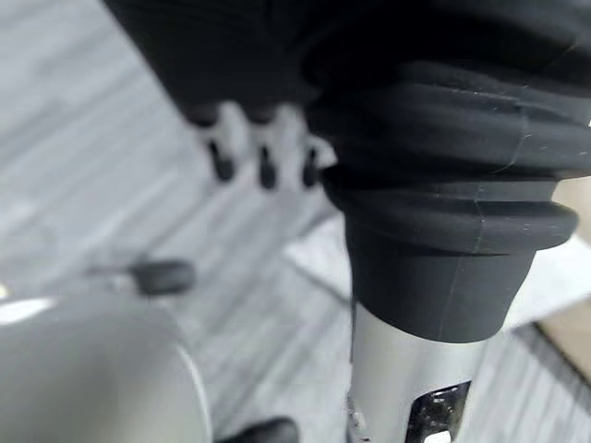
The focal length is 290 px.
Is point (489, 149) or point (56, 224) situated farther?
point (56, 224)

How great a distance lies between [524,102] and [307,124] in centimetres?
5.5

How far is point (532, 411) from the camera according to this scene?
905 mm

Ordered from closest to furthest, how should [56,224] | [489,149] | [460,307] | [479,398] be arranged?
1. [489,149]
2. [460,307]
3. [56,224]
4. [479,398]

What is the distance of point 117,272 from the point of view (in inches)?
22.00

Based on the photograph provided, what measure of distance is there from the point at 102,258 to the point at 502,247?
652mm

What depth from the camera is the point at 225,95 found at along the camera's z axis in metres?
0.093

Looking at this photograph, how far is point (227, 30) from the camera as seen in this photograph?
77mm

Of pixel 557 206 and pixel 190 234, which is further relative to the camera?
pixel 190 234

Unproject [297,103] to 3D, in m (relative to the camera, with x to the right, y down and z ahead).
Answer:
(-0.001, -0.041, 0.088)

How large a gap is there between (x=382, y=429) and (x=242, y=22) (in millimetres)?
137

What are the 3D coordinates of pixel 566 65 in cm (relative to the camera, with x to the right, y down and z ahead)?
(7.7, -5.0, 8.3)

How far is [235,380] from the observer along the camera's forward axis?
0.585m

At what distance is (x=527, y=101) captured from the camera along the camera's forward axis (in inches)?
2.71

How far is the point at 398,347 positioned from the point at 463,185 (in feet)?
0.186

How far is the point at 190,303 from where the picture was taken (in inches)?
22.86

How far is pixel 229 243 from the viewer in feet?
2.087

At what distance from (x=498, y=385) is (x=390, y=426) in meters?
1.006

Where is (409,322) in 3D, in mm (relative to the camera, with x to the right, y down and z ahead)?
(36, 28, 96)

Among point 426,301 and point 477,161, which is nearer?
point 477,161

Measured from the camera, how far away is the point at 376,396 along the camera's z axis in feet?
0.345

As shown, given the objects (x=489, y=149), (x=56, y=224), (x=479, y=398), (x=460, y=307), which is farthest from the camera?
(x=479, y=398)

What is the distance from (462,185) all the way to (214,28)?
0.254 ft
